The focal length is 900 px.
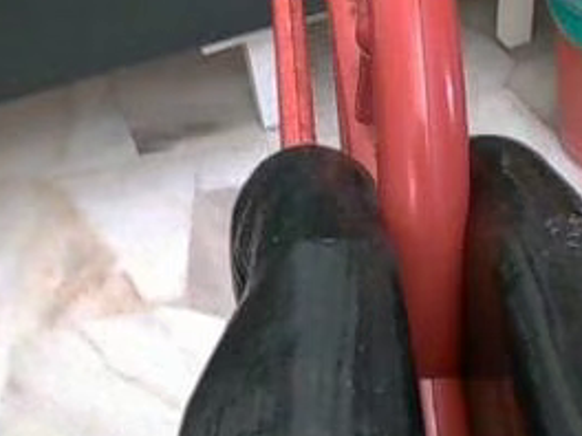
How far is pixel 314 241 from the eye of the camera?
0.074 metres

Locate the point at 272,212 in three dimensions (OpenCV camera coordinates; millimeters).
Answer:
(-2, -1, 81)

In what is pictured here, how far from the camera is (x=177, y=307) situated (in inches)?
41.99

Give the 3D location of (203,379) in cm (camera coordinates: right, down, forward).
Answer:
(-0.6, 1.2, 6.5)

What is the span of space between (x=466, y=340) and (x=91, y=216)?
1150mm

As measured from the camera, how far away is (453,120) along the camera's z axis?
0.269ft

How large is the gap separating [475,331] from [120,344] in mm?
998

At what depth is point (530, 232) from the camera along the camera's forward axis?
0.242 ft

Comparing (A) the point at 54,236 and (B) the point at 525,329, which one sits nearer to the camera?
(B) the point at 525,329

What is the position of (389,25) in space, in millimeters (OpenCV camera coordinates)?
(10, -19, 85)

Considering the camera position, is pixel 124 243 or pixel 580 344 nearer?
pixel 580 344

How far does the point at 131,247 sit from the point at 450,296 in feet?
3.569

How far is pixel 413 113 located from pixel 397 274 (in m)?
0.017

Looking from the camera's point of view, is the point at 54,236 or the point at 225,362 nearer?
the point at 225,362

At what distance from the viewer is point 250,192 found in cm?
8.7

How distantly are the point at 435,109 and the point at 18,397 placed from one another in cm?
100.7

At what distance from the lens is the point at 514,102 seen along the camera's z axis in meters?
1.258

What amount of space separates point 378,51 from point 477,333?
29 millimetres

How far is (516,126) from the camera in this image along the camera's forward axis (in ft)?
4.023

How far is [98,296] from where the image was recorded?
1095 millimetres

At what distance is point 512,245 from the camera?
0.073 m
